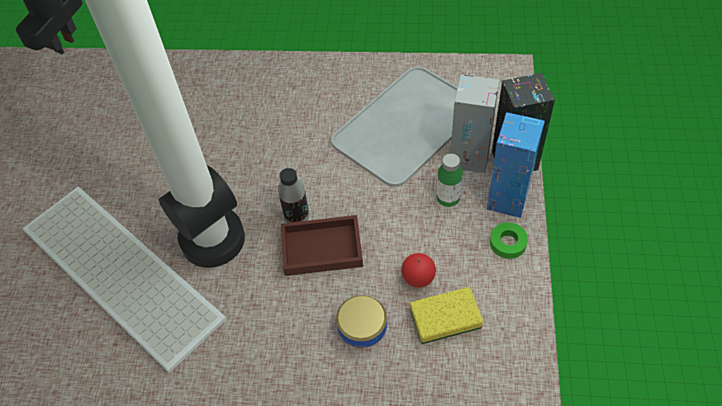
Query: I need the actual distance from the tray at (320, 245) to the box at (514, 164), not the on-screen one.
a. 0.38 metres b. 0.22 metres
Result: a.
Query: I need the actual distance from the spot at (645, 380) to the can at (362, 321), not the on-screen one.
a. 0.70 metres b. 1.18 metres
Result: b.
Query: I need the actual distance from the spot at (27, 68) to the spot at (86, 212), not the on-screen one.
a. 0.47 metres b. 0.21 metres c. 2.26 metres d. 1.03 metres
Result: a.
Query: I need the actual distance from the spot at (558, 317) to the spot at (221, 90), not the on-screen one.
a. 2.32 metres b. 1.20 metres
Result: b.
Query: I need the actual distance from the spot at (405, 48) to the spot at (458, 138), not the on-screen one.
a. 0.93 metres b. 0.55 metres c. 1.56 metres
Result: c.
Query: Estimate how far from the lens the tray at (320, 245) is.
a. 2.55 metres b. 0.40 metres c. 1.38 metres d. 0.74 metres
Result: c.
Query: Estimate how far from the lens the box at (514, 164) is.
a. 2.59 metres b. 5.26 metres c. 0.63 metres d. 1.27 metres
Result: d.
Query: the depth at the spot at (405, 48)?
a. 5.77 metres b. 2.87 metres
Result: b.
